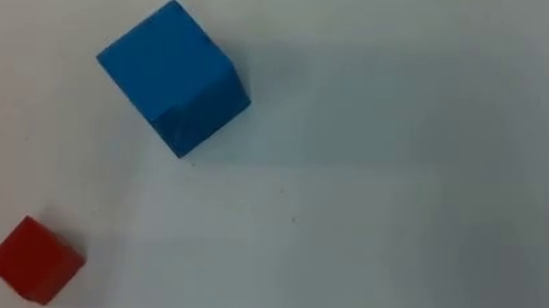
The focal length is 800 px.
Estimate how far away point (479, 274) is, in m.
0.40
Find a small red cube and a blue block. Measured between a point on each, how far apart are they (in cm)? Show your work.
Small red cube: pixel (33, 259), depth ≈ 38.7 cm
Blue block: pixel (168, 68), depth ≈ 38.8 cm
Gap in the image plane ≈ 11.2 cm
Depth gap = 38.8 - 38.7 = 0.1 cm
Distance = √(gap in the image plane² + depth gap²) = √(11.2² + 0.1²) = 11.2 cm
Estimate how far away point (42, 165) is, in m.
0.43
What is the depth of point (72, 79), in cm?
44.7
